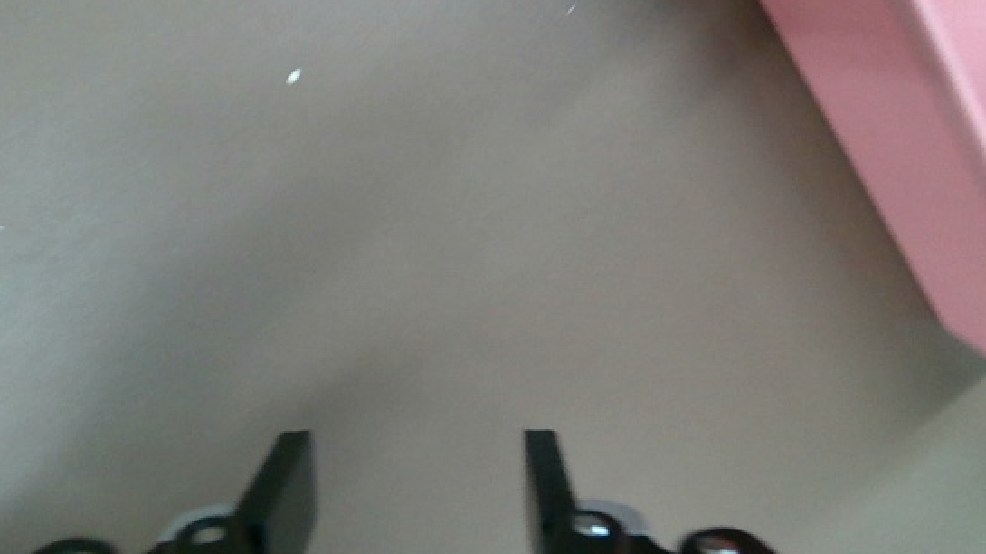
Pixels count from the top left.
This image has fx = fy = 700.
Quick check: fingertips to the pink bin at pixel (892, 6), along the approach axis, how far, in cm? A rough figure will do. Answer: Around 5 cm
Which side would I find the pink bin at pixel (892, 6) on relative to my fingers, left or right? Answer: Right
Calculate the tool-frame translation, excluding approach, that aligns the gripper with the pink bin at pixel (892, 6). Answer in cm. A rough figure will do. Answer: Right by 14 cm, up by 11 cm
